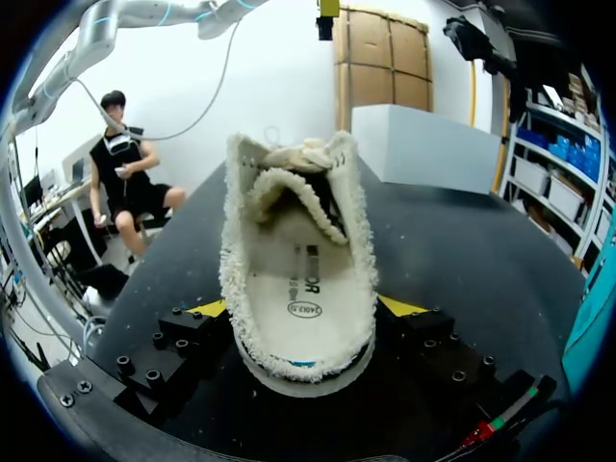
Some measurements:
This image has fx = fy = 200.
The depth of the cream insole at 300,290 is 4.4 in.
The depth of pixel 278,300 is 4.0 in.
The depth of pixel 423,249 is 7.1 in.
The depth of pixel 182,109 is 47.3 in.
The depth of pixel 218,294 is 5.4 in.
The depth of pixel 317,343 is 3.1 in.
